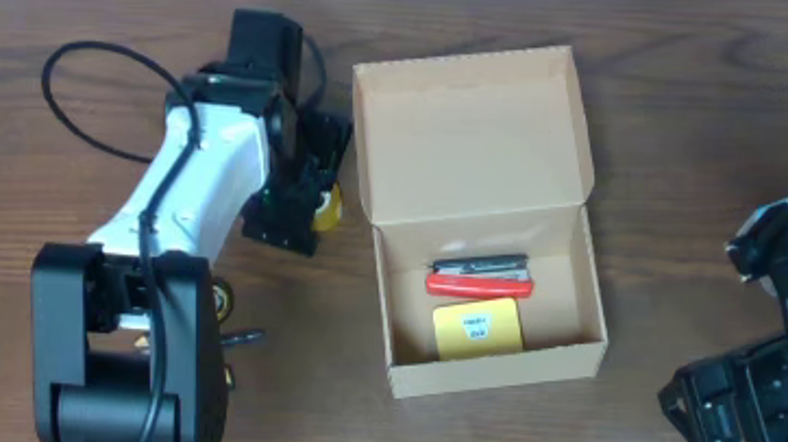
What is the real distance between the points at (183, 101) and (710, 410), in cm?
42.6
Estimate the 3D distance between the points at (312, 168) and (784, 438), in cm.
51.4
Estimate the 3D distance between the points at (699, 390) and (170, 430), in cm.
28.9
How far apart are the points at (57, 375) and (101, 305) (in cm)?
5.0
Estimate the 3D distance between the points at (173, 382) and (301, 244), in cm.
37.9
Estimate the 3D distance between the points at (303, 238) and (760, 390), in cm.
53.3
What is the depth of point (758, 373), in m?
0.482
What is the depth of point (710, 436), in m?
0.498
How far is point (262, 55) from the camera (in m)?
0.766
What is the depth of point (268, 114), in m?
0.704
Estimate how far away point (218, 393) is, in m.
0.598
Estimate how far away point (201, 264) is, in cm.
54.6
